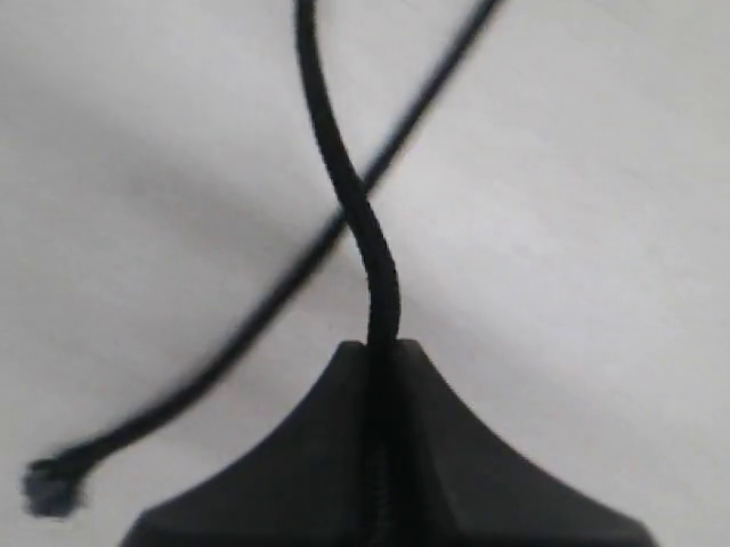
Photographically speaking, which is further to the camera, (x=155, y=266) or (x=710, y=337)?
(x=710, y=337)

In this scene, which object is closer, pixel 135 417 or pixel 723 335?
pixel 135 417

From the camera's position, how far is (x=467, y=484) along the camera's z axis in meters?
0.07

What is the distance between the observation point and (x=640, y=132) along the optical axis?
21.6 centimetres

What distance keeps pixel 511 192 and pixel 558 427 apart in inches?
3.93

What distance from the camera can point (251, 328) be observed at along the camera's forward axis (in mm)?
204

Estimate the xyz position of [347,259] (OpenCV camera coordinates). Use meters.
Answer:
(-0.006, 0.003, 0.207)

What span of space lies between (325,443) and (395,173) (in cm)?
14.1

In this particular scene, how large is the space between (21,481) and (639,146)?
0.26 metres

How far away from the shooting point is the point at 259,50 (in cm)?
19.1

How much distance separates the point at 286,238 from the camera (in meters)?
0.20

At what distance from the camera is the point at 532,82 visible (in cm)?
20.7

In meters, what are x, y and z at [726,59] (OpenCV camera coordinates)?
(0.138, -0.073, 0.217)

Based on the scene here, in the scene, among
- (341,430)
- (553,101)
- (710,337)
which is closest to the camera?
(341,430)

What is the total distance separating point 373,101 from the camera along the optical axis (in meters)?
0.20

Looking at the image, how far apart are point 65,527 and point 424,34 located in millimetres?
221

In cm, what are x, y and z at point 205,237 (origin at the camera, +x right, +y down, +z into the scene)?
(-5.6, -0.5, 19.8)

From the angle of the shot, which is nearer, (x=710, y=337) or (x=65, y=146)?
(x=65, y=146)

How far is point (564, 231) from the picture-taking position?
0.22m

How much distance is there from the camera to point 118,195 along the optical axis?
7.55 inches

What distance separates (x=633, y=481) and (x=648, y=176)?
12.9 cm

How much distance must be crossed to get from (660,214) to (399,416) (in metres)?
0.17

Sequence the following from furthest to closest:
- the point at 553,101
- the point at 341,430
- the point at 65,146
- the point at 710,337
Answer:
the point at 710,337 > the point at 553,101 > the point at 65,146 > the point at 341,430
